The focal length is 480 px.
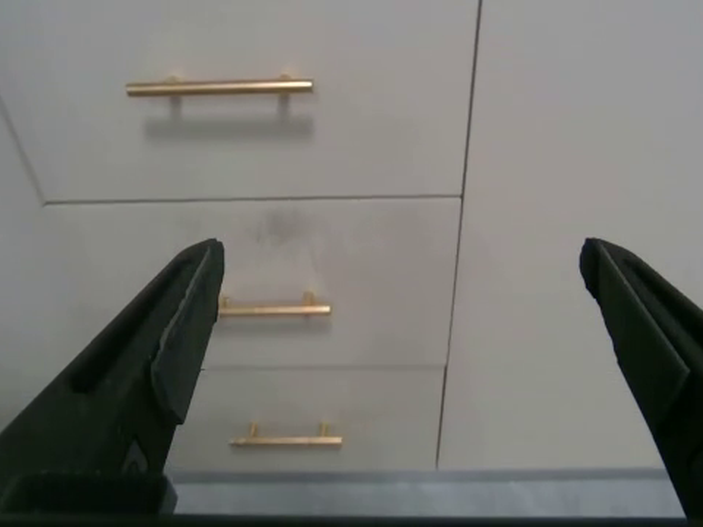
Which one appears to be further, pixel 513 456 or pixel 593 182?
pixel 513 456

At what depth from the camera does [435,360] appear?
1.936 feet

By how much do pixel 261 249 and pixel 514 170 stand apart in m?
0.259

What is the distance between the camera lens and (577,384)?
0.620 m

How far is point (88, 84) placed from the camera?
399 mm

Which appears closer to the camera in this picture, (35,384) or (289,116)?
(289,116)

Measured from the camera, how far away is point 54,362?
0.607 meters

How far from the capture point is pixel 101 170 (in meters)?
0.445

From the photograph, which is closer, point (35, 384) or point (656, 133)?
point (656, 133)

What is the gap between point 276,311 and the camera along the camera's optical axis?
20.18 inches

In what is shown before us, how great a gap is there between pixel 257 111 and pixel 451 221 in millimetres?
210

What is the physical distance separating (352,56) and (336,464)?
0.588m

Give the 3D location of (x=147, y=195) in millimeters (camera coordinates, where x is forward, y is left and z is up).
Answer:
(459, 192, 64)

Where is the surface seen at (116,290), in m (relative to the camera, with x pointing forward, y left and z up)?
(0.528, 0.254, -0.030)

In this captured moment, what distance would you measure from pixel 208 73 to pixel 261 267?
195 mm

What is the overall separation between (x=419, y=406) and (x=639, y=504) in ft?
1.400

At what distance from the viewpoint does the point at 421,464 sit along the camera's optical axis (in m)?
0.731

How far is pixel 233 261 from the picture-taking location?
1.639ft

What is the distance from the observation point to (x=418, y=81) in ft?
1.295

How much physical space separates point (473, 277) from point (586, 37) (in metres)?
0.248

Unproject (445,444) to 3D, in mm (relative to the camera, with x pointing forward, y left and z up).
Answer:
(696, -139, -266)
